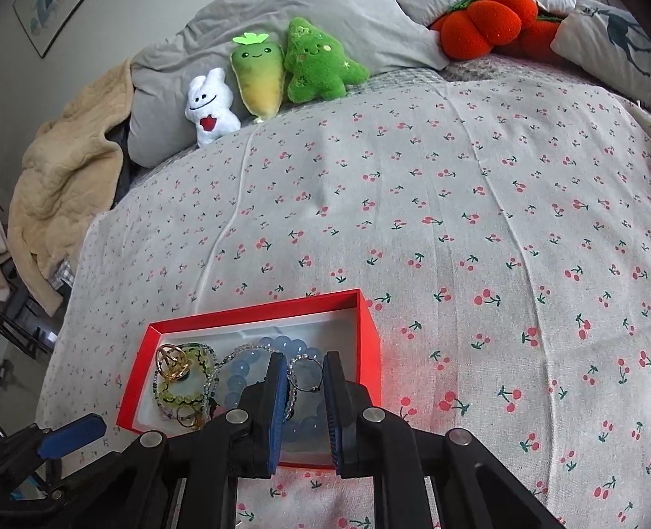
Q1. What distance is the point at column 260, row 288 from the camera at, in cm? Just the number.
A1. 25.3

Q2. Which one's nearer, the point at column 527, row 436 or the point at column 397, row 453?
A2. point at column 397, row 453

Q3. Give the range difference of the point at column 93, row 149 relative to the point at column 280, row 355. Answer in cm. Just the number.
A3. 47.4

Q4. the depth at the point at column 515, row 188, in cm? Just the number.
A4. 22.3

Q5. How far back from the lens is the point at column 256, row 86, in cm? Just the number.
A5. 49.2

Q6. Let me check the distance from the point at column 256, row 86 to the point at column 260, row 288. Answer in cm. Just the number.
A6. 46.8

